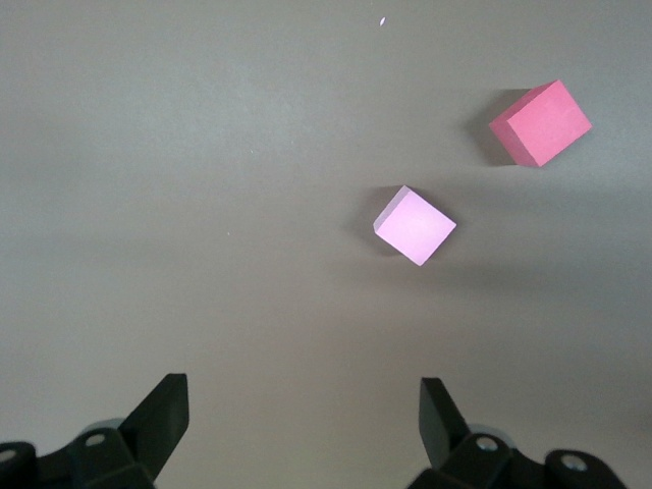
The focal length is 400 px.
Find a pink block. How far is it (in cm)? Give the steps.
Pixel: (411, 224)
Edge pixels: (396, 248), (429, 204)
Apparent size = √((429 − 396)² + (248 − 204)²) = 55 px
Actual size ≈ 5.9 cm
Distance from the camera = focal length × actual size ÷ apparent size = 400 × 5.9 ÷ 55 = 42.9 cm
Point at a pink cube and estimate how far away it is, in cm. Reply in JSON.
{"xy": [542, 124], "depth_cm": 39.0}
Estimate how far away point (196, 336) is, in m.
0.548
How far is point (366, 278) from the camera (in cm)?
50.6
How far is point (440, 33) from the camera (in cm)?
43.4
